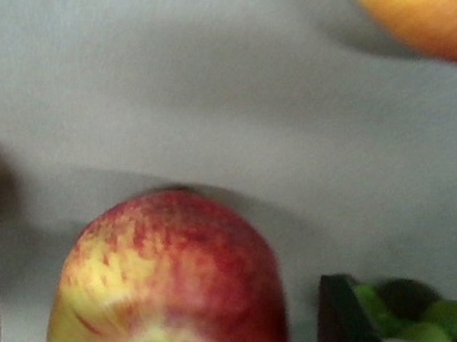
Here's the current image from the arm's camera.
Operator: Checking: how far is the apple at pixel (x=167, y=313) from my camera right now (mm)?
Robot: Roughly 132 mm.
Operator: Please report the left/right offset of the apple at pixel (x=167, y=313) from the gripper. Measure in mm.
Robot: Right by 4 mm.
